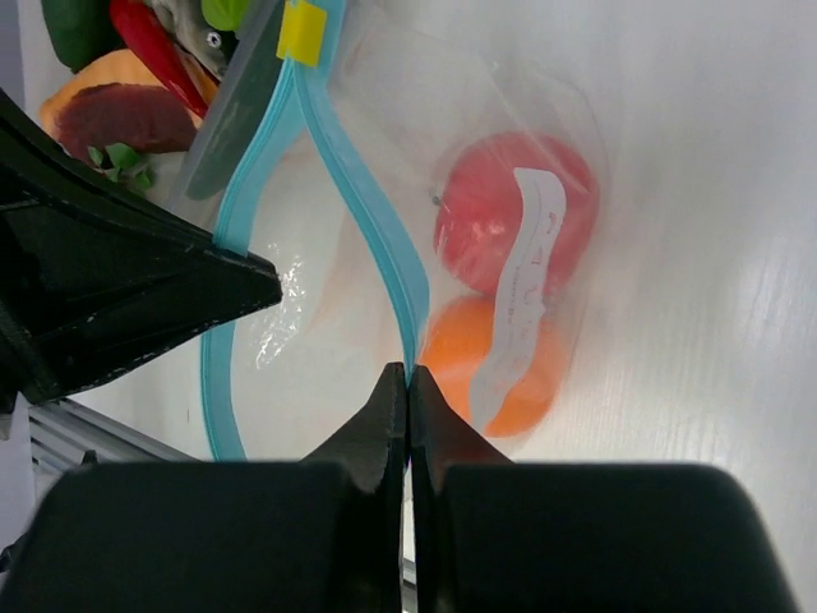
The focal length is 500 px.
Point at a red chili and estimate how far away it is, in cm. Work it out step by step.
Position in the image: (134, 19)
Edges: (147, 65), (174, 46)
Size in the image = √((174 − 147)² + (65 − 46)²) = 33 px
Physical size ≈ 2.5 cm
Distance = focal length × physical size ÷ size in the image = 500 × 2.5 ÷ 33 = 37.9 cm
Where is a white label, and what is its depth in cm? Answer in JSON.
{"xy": [529, 273], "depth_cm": 27.0}
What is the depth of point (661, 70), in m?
0.243
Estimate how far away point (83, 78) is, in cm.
43.8
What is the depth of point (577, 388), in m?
0.285
